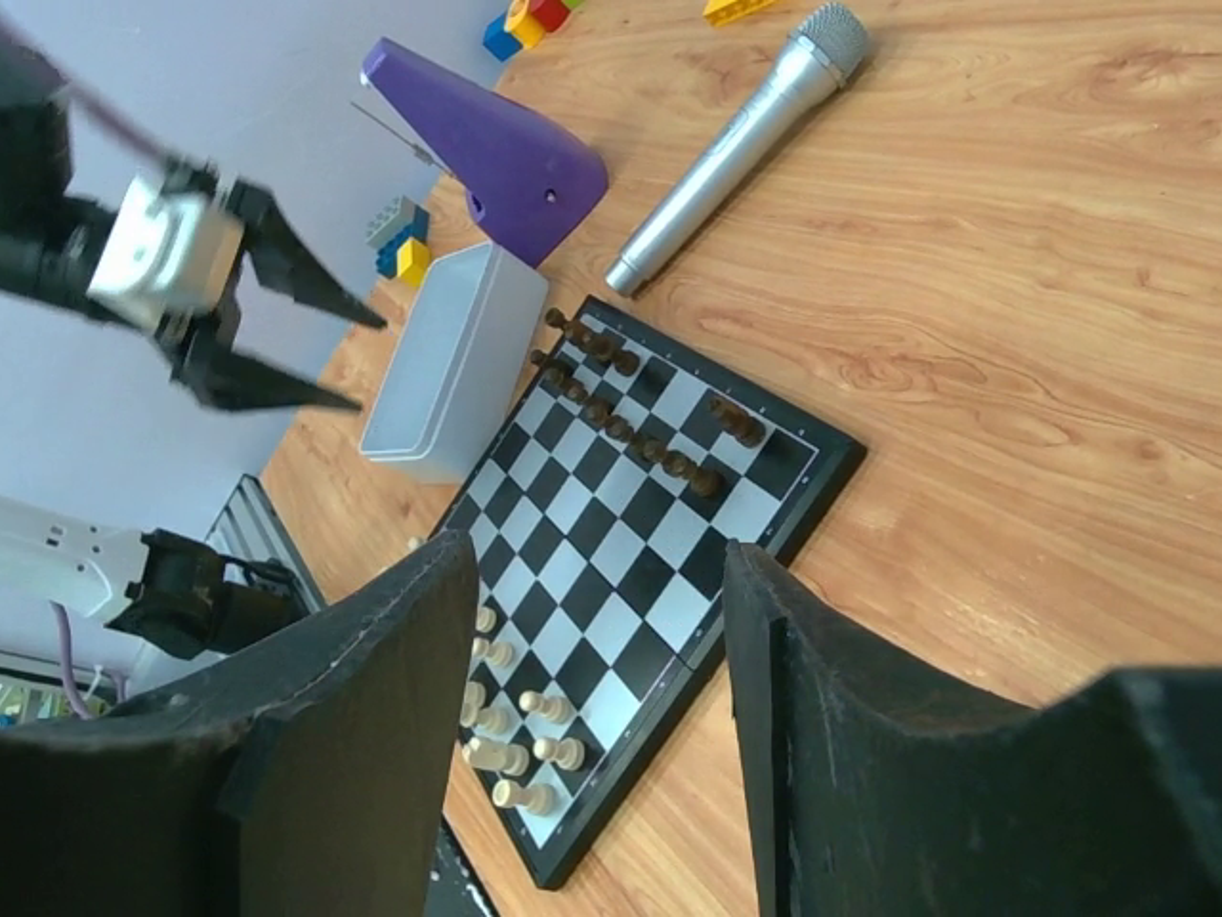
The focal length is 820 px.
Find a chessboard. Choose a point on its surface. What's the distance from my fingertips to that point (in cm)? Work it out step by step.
Where the fingertips would meet: pixel (597, 553), depth ≈ 14.9 cm
Chessboard: pixel (600, 533), depth ≈ 49.9 cm
Ahead = object depth − fingertip depth = 49.9 − 14.9 = 35.0 cm
Right of the fingertips ≈ -1.2 cm
Down from the fingertips ≈ 3.1 cm
Distance = √(ahead² + right² + down²) = √(35.0² + (-1.2)² + 3.1²) = 35.2 cm
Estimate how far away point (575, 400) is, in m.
0.53
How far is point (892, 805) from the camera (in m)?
0.05
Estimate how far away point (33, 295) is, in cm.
39.8
